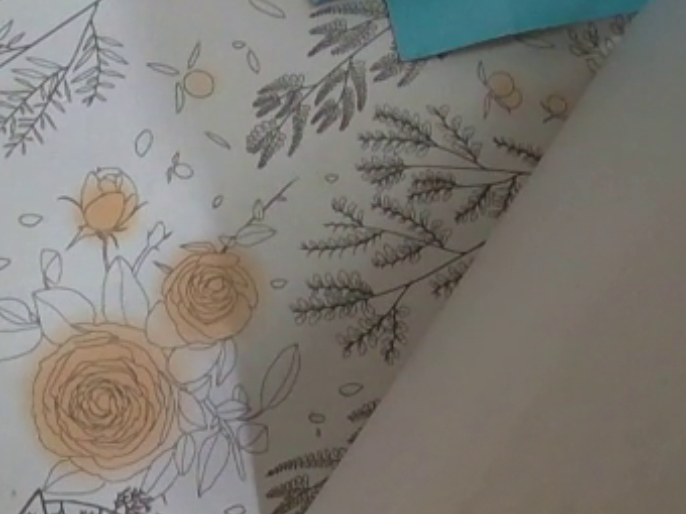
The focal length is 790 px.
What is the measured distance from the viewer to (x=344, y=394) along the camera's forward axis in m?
0.226

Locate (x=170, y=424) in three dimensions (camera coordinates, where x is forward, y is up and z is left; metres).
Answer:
(0.209, -0.046, 0.047)

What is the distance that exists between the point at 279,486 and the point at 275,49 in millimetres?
133

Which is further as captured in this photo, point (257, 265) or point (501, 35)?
point (501, 35)

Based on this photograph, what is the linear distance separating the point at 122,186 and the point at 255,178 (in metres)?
0.039

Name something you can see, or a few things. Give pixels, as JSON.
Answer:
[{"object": "box", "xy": [592, 377]}]

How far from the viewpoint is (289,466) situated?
8.47 inches

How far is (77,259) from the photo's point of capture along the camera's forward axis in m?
0.215

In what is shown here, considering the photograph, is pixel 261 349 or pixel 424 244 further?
pixel 424 244

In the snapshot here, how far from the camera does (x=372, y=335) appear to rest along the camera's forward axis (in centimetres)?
23.3

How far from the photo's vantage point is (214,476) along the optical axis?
209 millimetres

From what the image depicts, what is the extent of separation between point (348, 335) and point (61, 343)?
0.267ft

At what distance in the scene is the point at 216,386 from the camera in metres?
0.216

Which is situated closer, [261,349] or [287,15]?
[261,349]

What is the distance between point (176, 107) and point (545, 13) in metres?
0.121

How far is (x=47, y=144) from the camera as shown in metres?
0.222

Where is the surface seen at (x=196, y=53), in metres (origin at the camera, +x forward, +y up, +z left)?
(0.243, 0.062, 0.045)

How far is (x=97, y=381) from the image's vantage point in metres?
0.207
